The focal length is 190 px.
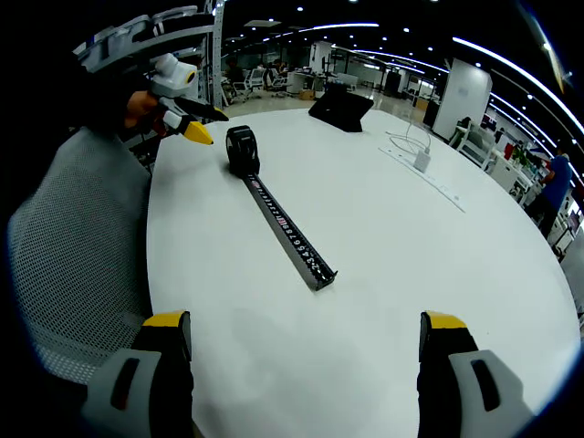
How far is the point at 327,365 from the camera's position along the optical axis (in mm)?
148

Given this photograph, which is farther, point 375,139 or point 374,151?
point 375,139

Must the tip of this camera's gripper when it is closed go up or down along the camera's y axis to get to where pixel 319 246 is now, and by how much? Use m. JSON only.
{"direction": "up", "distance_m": 0.033}

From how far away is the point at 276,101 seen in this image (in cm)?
384.2

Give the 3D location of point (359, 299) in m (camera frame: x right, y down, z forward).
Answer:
(0.068, 0.084, 0.199)

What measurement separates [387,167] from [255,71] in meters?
5.108

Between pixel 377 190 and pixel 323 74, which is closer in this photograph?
pixel 377 190

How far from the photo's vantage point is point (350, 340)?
0.546 ft

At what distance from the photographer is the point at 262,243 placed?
0.244 metres

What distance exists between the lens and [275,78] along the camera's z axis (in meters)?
4.234

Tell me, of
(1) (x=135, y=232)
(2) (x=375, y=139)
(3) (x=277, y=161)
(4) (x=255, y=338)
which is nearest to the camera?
(4) (x=255, y=338)

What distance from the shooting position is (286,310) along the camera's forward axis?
186mm

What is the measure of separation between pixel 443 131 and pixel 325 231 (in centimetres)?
563.1

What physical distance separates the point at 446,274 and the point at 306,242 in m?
0.221

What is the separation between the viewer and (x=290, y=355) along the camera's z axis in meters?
0.154

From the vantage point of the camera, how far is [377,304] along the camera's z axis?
19.5 centimetres

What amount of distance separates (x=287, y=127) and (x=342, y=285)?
514 millimetres

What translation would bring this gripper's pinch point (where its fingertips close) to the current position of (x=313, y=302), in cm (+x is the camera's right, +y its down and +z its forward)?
(1.1, 2.1, 6.9)

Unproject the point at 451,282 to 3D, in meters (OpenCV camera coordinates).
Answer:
(0.226, 0.086, 0.214)

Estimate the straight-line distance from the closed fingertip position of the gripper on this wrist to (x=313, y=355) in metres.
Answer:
0.071

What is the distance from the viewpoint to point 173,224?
0.827ft

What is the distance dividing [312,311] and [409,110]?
6493 mm

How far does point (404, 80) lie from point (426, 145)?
21.024 ft

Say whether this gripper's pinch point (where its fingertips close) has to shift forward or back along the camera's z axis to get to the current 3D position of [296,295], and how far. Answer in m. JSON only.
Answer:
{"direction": "forward", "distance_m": 0.074}

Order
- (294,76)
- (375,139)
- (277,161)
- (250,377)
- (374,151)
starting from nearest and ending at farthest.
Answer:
(250,377), (277,161), (374,151), (375,139), (294,76)

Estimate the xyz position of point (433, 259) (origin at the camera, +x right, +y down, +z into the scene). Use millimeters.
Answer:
(206, 54, 243)
